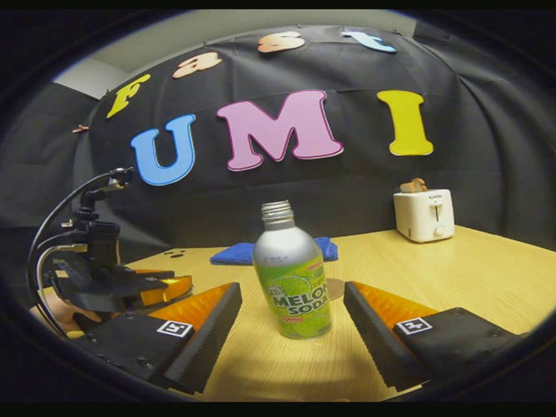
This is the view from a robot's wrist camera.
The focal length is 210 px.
(1) With the wrist camera held in place, toward which side should the toaster be moved to centre it horizontally in the image?
Solution: left
(2) Is the bottle more than 15 centimetres in width? (yes/no)
Solution: no
(3) To get to the bottle, must the toaster move right or left in the picture?
Solution: left
(4) Okay, so there's the bottle. Is the toaster farther from the camera than that, or closer?
Solution: farther
